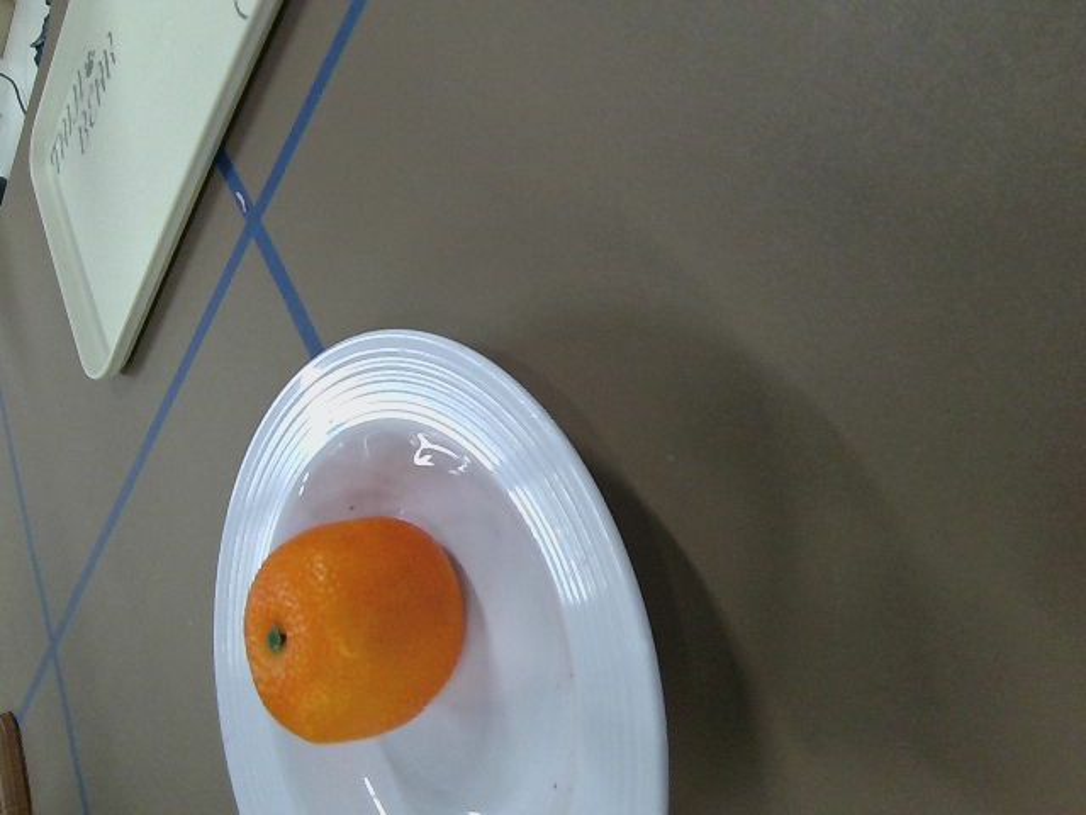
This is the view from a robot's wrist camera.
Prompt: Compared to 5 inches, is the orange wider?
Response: No.

